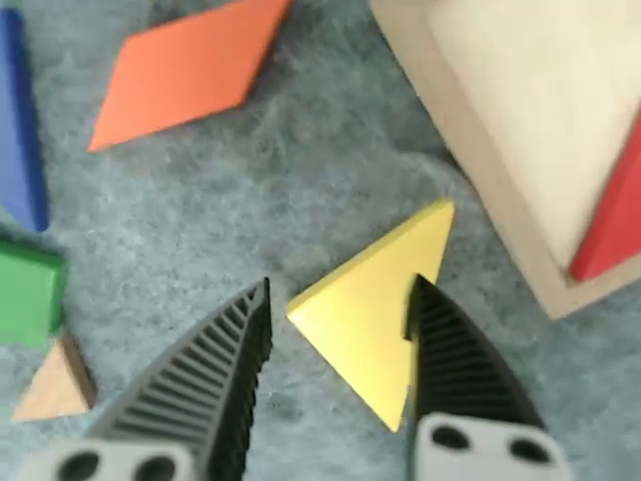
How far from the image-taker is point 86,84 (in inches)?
5.07

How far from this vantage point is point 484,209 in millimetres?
139

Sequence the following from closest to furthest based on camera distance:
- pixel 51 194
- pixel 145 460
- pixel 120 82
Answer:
pixel 145 460 < pixel 120 82 < pixel 51 194

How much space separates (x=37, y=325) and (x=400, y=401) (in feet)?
0.416

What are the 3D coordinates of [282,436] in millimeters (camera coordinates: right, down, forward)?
(-11, 80, 182)

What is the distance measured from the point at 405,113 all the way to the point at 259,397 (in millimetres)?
116

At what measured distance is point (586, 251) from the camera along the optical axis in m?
0.138

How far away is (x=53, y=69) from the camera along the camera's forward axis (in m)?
0.127

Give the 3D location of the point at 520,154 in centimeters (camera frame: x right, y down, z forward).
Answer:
(6.0, -2.3, 13.0)

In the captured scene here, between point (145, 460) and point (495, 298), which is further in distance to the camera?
point (495, 298)

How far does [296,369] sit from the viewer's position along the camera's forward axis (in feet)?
0.553

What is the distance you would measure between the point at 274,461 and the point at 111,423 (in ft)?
0.416

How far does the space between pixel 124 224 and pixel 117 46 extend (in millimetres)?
54

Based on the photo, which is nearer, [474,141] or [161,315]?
[474,141]

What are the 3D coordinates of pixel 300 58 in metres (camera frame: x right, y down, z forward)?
(-0.003, -0.048, 0.125)

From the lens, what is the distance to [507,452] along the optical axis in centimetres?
6.9

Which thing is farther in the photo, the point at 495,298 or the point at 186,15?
the point at 495,298

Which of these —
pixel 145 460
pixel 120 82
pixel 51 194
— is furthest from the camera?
pixel 51 194

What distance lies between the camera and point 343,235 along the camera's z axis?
0.480 ft

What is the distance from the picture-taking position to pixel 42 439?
0.188 m

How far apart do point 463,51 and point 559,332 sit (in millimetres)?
102

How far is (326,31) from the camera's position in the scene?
0.123 m

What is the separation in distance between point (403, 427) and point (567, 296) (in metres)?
0.079
